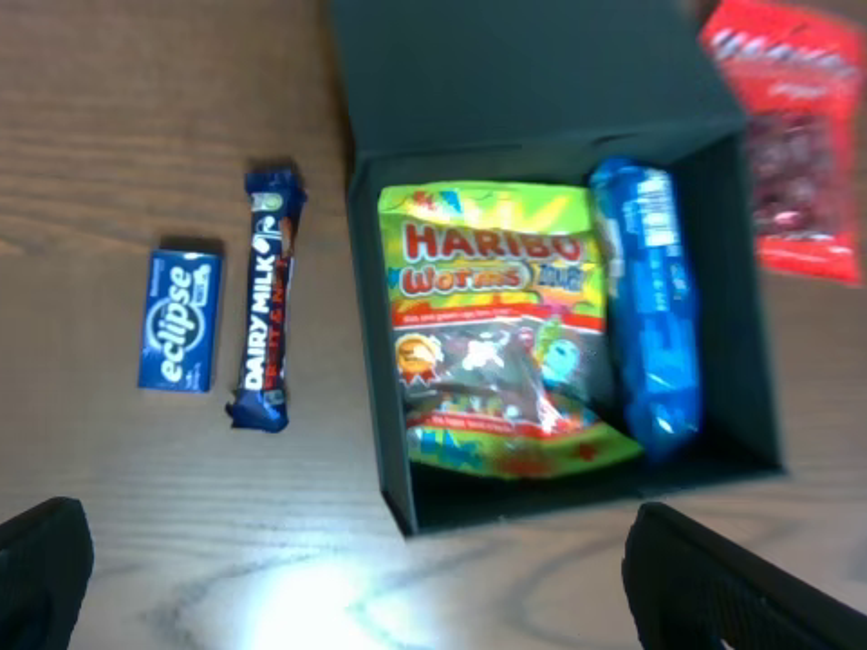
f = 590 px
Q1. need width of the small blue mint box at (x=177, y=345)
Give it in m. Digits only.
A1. 0.038

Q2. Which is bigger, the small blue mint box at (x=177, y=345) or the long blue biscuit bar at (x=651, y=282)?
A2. long blue biscuit bar

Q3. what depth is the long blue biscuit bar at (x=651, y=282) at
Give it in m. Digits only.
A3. 0.324

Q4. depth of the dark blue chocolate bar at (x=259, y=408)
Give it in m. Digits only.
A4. 0.321

